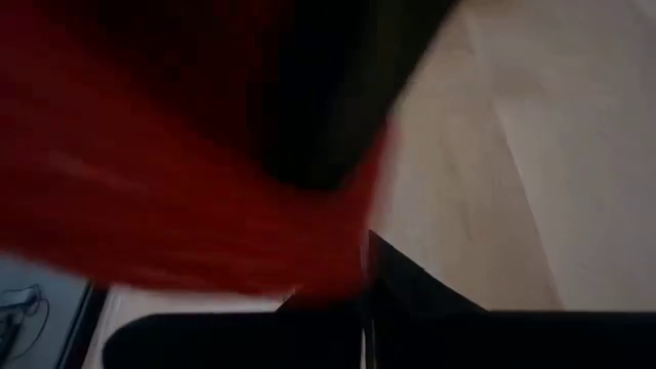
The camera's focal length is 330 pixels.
what is distance of the surface at (137,316) to the camera
Answer in inches.
Answer:
14.5 inches.
Estimate the distance that separates the surface at (604,81) and the surface at (398,214). Answer in inches.
Answer:
7.9 inches.
Estimate the distance that separates the surface at (595,278) and the surface at (557,116). Answer in inches.
Answer:
5.3 inches.
Quick one: depth of the surface at (604,81)? Answer in inches.
Answer:
10.6 inches.
how much farther is the surface at (504,72) compared to the surface at (557,116)
Answer in inches.
Answer:
1.7 inches.
Range to the surface at (398,214)? Answer in inches.
Answer:
11.5 inches.
